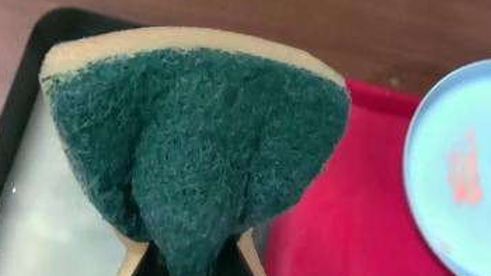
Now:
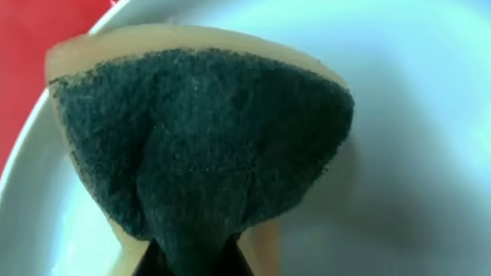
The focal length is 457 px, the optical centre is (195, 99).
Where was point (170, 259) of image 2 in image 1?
on the gripper
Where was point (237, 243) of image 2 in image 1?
on the gripper
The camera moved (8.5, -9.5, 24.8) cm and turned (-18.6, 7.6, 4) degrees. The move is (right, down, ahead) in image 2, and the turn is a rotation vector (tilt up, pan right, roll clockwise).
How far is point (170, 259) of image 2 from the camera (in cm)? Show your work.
Same point in image 1: it moves with the camera, so can't triangulate
Depth ≈ 8.1 cm
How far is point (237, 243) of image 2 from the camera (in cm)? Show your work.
Same point in image 1: it moves with the camera, so can't triangulate
Depth ≈ 8.9 cm
